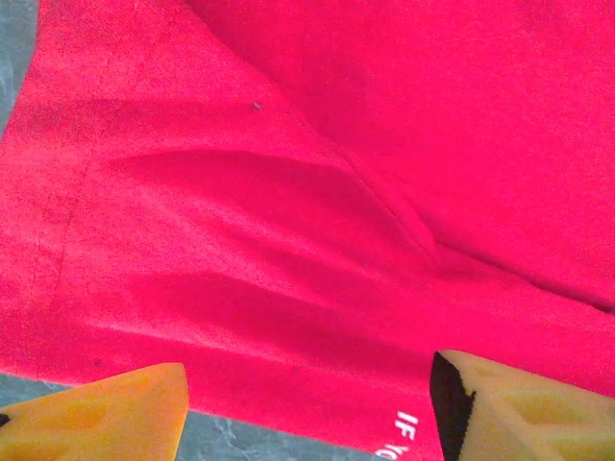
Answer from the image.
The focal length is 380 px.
range to the spot at (275, 269) (m)	0.129
the spot at (204, 355) to the spot at (410, 203) straight line (m)	0.096
the spot at (492, 311) distance from lens (m)	0.138
sensor-to-spot at (239, 311) distance (m)	0.137
the spot at (107, 181) distance from lens (m)	0.118
distance from camera to the spot at (194, 342) (m)	0.140
estimated depth of the spot at (204, 355) (m)	0.145
range the spot at (492, 311) to the spot at (107, 181) (m)	0.140
